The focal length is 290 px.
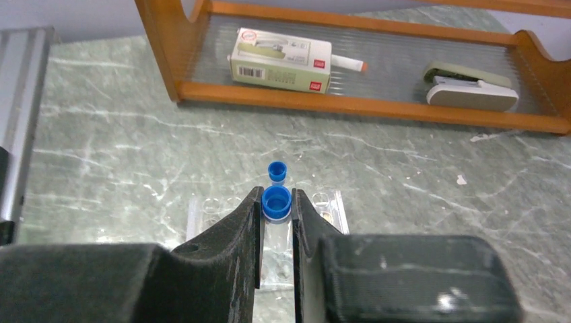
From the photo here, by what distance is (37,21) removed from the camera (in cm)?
38.5

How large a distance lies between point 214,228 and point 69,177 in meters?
0.27

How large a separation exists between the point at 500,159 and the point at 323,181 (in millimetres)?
221

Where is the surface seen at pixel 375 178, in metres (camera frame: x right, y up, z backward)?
(0.091, -0.020, -0.315)

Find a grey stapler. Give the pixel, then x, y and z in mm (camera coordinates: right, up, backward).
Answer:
[471,91], at (210, 80, -336)

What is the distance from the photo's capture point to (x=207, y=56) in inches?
15.18

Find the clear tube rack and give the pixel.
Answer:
(205, 214)

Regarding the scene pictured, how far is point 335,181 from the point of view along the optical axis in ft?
1.01

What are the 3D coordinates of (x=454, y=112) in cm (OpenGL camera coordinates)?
(19.7, 5.8, -34.8)

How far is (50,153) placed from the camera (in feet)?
0.97

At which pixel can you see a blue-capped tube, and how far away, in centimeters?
[276, 202], 13.4 centimeters

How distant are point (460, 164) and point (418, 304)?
14.06 inches

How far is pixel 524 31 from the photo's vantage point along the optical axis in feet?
1.42

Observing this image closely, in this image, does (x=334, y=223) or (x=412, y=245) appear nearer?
(x=412, y=245)

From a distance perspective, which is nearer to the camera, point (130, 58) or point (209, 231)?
point (209, 231)

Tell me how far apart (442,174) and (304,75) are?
0.19 meters

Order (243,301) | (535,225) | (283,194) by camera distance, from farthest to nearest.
(535,225) → (283,194) → (243,301)

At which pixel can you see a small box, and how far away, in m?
[279, 59], 0.323 m

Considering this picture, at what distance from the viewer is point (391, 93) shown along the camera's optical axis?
369mm

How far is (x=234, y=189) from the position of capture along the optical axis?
293 mm

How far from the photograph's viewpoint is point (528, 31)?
43.0 cm
